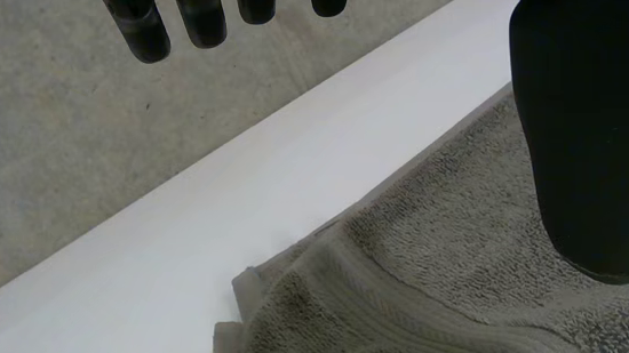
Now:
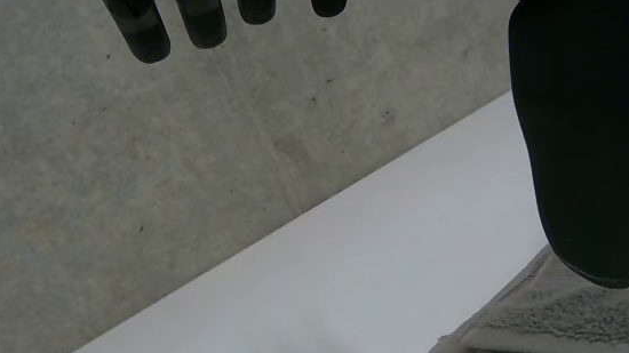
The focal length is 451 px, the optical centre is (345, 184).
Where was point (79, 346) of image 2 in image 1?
[100, 222]
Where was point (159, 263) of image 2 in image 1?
[169, 141]
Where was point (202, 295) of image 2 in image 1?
[215, 167]
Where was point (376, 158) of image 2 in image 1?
[381, 32]
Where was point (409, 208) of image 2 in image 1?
[419, 69]
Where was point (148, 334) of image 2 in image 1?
[166, 202]
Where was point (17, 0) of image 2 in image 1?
out of view
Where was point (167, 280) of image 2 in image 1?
[178, 158]
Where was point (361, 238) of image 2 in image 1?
[371, 99]
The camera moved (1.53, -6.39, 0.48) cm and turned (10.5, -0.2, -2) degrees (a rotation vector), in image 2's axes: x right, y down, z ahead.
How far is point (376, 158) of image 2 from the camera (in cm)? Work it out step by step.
In image 1: (381, 32)
Lens distortion: small
Corrected for the turn = (381, 32) rotated by (-10.5, 0.2, 2) degrees = (385, 121)
Parallax in y = 121 − 158 = -37 px
Pixels from centre = 121 − 184 = -63 px
Depth = (focal length × move down − pixels from centre × move ahead) ÷ parallax = (451 × (-6.39) − (-63) × 0.48) ÷ (-37) = (-2881.89 − (-30.24)) ÷ (-37) = -2851.65 ÷ (-37) = 77.1 cm
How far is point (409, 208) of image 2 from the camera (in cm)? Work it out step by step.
In image 1: (419, 69)
Lens distortion: small
Corrected for the turn = (419, 69) rotated by (-10.5, 0.2, 2) degrees = (421, 157)
Parallax in y = 157 − 208 = -51 px
Pixels from centre = 157 − 184 = -27 px
Depth = (focal length × move down − pixels from centre × move ahead) ÷ parallax = (451 × (-6.39) − (-27) × 0.48) ÷ (-51) = (-2881.89 − (-12.96)) ÷ (-51) = -2868.93 ÷ (-51) = 56.3 cm
